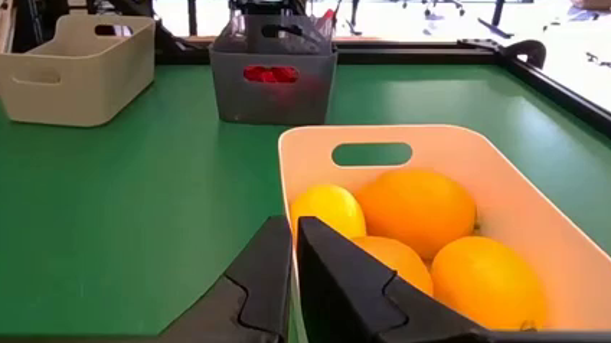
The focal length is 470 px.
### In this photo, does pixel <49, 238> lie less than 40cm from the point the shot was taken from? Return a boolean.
true

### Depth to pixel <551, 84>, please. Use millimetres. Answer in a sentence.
From the lens, pixel <551, 84> is about 639mm away.

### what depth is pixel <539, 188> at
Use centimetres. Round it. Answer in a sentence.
Looking through the camera, pixel <539, 188> is about 43cm away.

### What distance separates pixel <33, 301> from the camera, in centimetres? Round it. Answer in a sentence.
Measured from the camera, pixel <33, 301> is 27cm away.

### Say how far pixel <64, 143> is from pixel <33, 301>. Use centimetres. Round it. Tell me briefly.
Straight-line distance, pixel <64, 143> to pixel <33, 301>: 23cm.

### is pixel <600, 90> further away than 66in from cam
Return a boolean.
true

